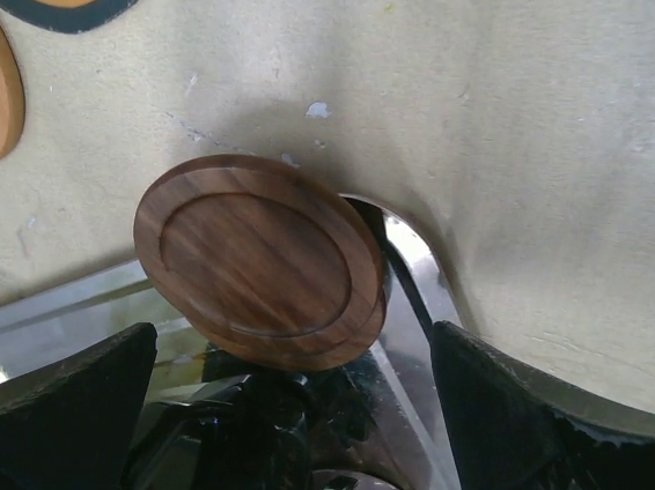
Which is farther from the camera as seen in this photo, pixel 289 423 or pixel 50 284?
pixel 50 284

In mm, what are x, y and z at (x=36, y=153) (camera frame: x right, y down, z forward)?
(-124, -39, 189)

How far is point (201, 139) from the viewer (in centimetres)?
16.6

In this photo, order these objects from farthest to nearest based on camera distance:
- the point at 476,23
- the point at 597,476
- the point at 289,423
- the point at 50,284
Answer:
the point at 50,284
the point at 289,423
the point at 476,23
the point at 597,476

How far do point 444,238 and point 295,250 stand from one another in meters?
0.055

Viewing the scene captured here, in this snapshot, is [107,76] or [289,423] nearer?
[107,76]

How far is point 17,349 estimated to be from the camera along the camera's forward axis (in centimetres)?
26.9

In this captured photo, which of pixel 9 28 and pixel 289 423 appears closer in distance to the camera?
pixel 9 28

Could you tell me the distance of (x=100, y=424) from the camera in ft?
0.348

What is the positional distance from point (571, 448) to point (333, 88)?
0.383 ft

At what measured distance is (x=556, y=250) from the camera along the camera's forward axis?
155 millimetres

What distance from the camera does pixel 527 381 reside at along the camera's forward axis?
93mm

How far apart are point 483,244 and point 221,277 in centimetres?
9.4

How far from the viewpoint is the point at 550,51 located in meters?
0.125

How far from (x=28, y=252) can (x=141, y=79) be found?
0.126m

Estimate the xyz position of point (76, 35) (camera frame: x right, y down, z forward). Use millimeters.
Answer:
(-88, -74, 156)

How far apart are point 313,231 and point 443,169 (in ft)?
0.159

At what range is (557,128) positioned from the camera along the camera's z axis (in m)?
0.135

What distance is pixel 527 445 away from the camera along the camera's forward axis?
83 mm

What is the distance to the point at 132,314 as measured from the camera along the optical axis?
8.89 inches

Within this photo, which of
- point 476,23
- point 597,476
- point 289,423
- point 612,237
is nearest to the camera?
point 597,476

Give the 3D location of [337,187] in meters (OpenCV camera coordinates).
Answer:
(0.003, -0.020, 0.163)

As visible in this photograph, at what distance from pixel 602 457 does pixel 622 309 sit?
119 mm
